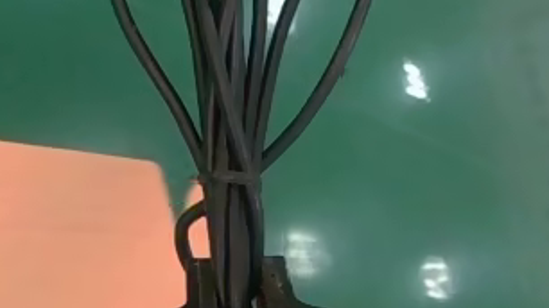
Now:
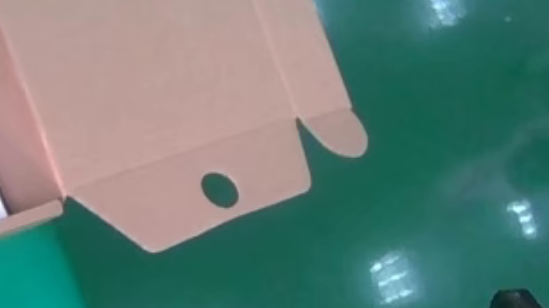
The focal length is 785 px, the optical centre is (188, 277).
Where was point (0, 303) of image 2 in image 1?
out of view
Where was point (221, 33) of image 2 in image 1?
out of view
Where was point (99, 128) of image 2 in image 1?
out of view
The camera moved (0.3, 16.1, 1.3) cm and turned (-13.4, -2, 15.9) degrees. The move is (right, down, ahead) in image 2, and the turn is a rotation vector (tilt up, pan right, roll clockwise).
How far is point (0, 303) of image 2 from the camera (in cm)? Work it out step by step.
Match in image 1: out of view, so can't triangulate
Estimated depth ≈ 40.7 cm
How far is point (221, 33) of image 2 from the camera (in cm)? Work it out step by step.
Match in image 1: out of view, so can't triangulate
Estimated depth ≈ 45.6 cm
